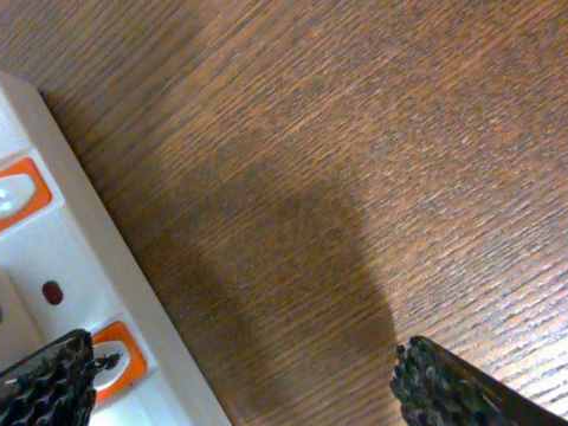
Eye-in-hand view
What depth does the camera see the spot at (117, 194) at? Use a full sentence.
The distance between the lens and the spot at (117, 194) is 123 mm.

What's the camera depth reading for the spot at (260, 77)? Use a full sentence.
The spot at (260, 77) has a depth from the camera of 116 mm.

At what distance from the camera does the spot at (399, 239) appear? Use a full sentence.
The spot at (399, 239) appears at a camera distance of 108 mm.

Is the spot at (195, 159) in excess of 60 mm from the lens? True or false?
true

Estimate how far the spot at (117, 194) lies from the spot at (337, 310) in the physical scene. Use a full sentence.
Between the spot at (337, 310) and the spot at (117, 194), the distance is 79 mm.

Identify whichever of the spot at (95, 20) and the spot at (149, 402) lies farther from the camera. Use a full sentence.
As for the spot at (95, 20) and the spot at (149, 402), the farther away is the spot at (95, 20).

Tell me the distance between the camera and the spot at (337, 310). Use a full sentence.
As far as I can tell, the spot at (337, 310) is 111 mm from the camera.

